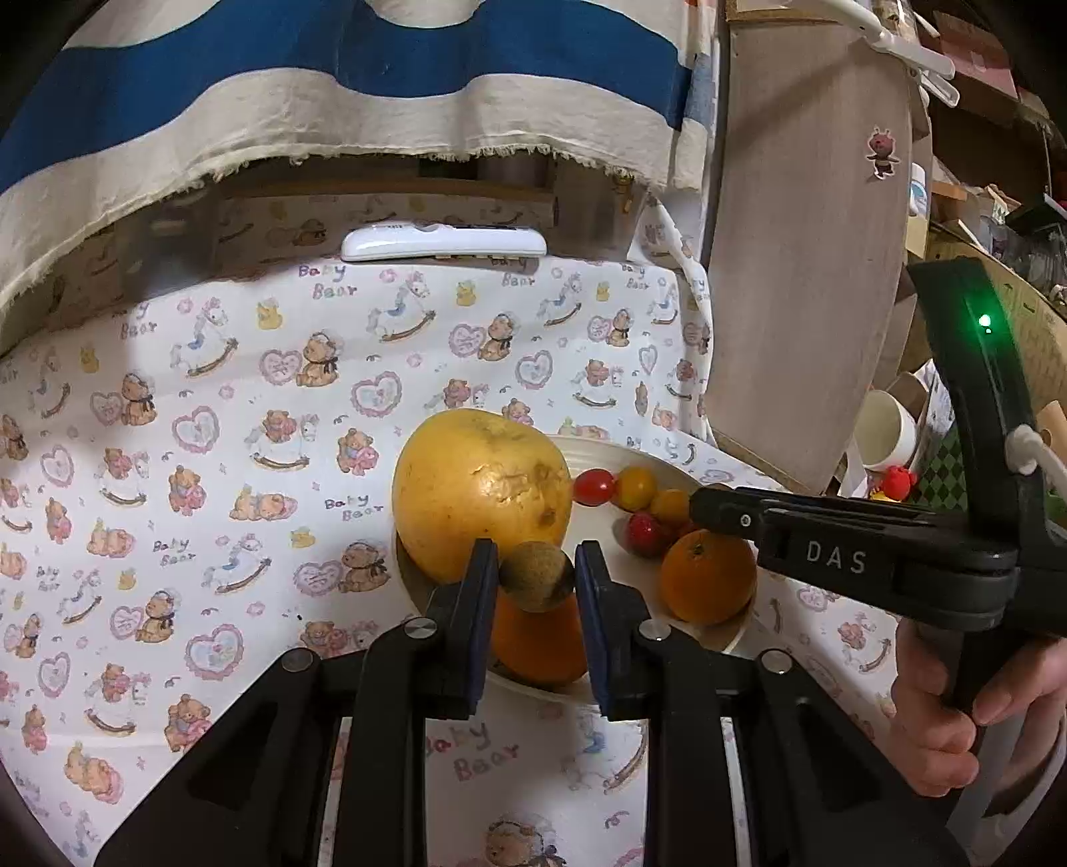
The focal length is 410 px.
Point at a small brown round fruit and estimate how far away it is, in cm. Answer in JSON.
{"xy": [536, 580], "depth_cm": 11.6}
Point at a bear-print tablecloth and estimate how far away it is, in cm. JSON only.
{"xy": [201, 468], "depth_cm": 20.7}
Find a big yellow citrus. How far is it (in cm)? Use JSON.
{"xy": [475, 490], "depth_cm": 15.6}
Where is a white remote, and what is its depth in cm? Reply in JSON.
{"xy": [443, 241], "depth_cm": 23.2}
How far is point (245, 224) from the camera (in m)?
0.24
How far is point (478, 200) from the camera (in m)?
0.35
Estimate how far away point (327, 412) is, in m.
0.25
